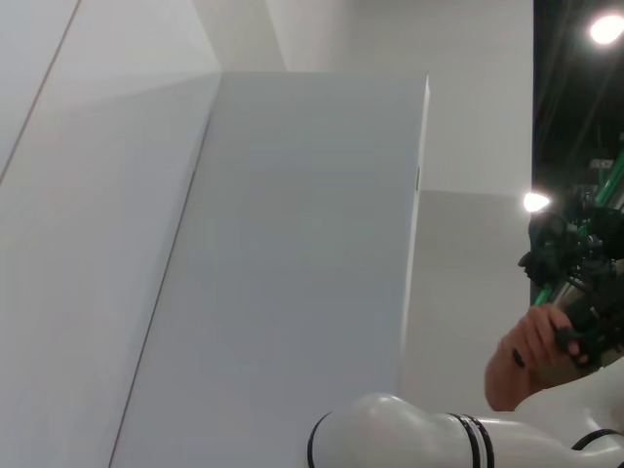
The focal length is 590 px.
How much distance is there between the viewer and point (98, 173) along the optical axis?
2.447 ft

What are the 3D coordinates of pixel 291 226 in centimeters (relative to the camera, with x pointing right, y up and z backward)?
(-2.3, 1.6, -93.1)

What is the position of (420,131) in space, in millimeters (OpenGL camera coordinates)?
(193, 177, -996)

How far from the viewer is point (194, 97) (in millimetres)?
1006

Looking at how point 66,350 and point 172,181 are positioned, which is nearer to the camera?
point 66,350

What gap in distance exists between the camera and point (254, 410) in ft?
2.634

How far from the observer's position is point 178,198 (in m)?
0.954

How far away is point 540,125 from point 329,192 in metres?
3.854

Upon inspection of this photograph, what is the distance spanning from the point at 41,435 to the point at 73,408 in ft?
0.179

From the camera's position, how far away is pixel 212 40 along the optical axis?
1.165 metres

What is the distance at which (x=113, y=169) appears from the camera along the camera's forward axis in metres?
0.777

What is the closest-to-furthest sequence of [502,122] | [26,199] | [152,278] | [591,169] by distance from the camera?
1. [26,199]
2. [152,278]
3. [502,122]
4. [591,169]

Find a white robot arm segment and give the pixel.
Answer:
(409, 439)

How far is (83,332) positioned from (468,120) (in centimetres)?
175.9

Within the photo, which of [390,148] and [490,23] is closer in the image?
[390,148]

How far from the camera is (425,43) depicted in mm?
2364

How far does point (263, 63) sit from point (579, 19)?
282.5 centimetres

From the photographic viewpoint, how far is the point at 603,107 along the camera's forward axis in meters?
4.006
